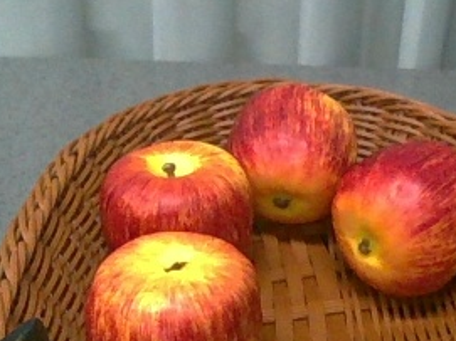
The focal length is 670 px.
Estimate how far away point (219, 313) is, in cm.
23.4
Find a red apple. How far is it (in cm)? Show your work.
Location: (291, 140)
Endpoints: (257, 214), (319, 91)
Span in pixels = √((319 - 257)² + (214 - 91)²) = 138 px
True span ≈ 7.3 cm
Distance = focal length × true span / span in pixels = 670 × 7.3 / 138 = 35.4 cm
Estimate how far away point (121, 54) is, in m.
0.702
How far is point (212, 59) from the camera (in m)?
0.667
